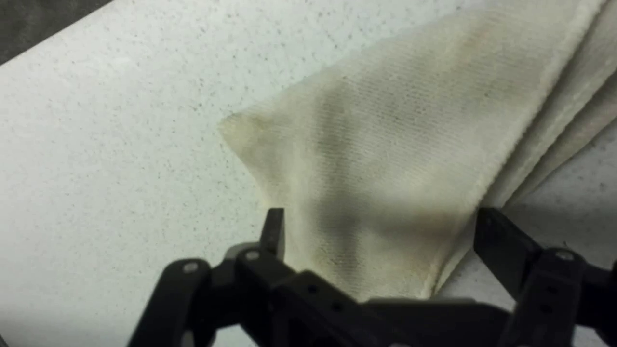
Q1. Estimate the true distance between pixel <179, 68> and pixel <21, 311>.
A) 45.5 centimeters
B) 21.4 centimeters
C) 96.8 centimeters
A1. A) 45.5 centimeters

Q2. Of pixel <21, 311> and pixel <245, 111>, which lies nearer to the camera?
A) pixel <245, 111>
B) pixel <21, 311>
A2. A) pixel <245, 111>

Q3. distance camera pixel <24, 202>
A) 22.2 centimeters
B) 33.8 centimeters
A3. B) 33.8 centimeters

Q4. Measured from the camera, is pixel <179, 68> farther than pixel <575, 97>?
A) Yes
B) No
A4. A) Yes

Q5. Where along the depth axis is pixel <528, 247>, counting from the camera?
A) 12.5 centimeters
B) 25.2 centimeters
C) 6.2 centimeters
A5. A) 12.5 centimeters

